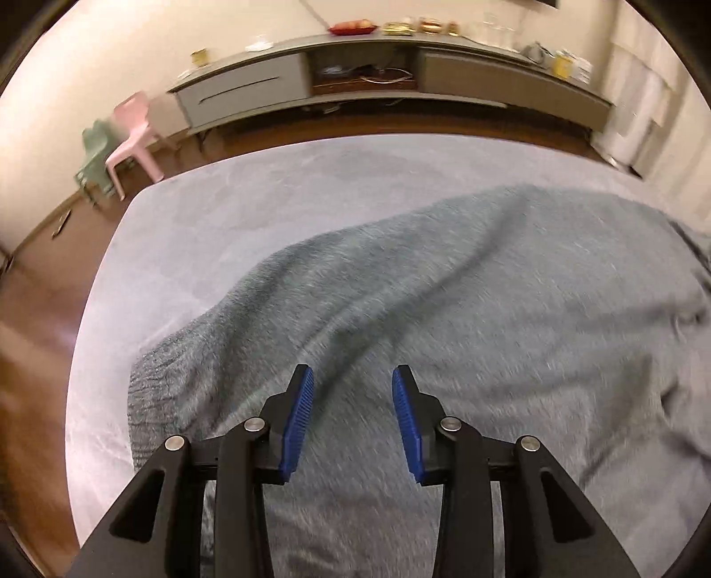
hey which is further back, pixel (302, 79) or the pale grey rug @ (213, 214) pixel (302, 79)
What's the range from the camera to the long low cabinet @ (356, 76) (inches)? about 39.2 inches
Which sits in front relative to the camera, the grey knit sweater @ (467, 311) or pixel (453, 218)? the grey knit sweater @ (467, 311)
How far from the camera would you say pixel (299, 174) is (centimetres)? about 24.4 centimetres
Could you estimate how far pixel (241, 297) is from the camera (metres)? about 0.171 metres
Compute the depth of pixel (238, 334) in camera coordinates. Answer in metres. about 0.165 metres
